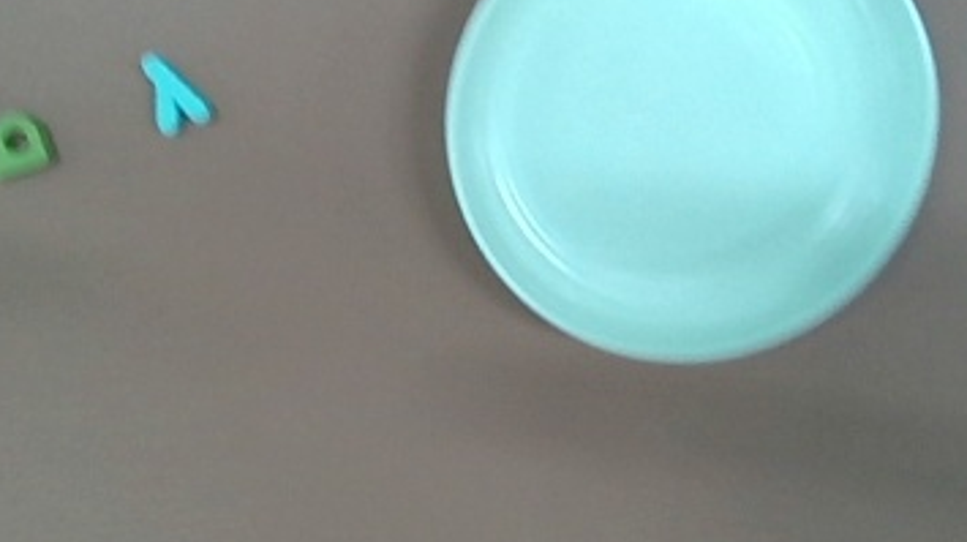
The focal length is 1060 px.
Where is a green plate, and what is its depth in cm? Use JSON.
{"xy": [695, 118], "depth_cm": 44.7}
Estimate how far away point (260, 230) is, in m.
0.474
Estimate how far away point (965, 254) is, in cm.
46.3
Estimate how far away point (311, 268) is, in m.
0.477
